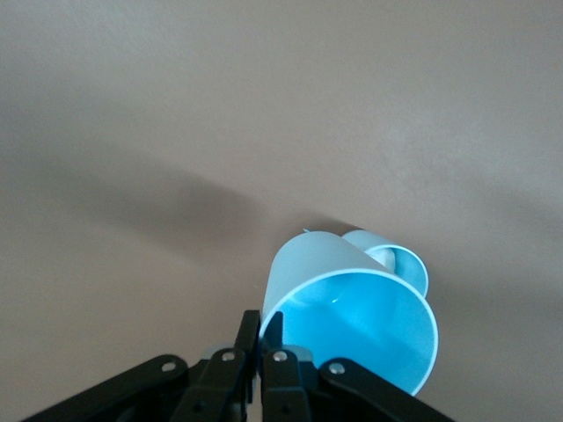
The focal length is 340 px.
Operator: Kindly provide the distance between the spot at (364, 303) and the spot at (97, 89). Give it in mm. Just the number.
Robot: 295
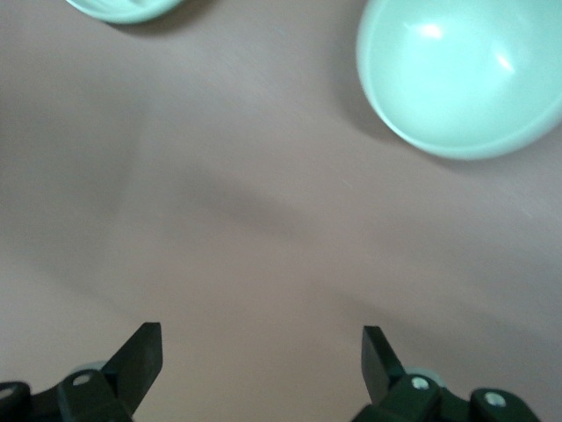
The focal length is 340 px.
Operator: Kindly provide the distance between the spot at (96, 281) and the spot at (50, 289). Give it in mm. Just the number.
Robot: 69
